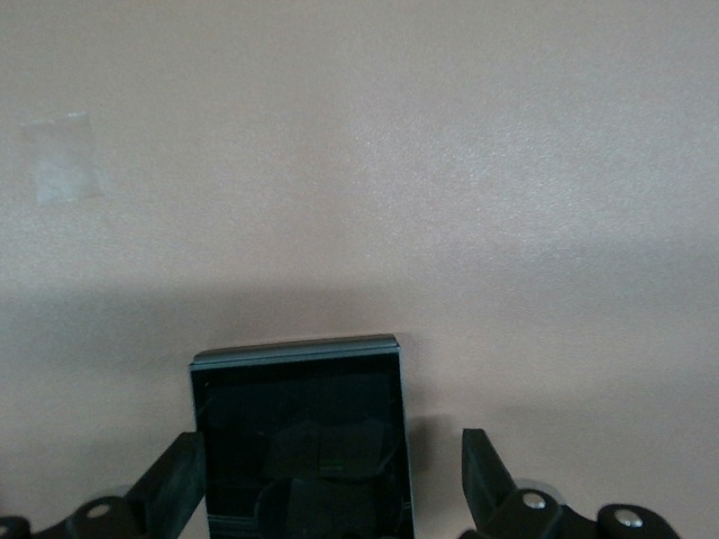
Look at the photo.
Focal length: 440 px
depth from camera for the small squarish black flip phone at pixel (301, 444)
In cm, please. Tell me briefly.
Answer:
The camera is 14.8 centimeters from the small squarish black flip phone at pixel (301, 444).
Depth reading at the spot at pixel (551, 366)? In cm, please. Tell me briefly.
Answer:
About 16.6 centimeters.
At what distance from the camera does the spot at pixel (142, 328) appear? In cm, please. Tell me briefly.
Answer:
It's roughly 15.9 centimeters from the lens.
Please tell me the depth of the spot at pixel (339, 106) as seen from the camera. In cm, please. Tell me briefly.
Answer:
The spot at pixel (339, 106) sits about 15.9 centimeters away.
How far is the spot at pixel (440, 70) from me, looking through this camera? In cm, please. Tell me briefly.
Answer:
The camera is 16.0 centimeters from the spot at pixel (440, 70).
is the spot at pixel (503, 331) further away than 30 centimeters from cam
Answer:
No
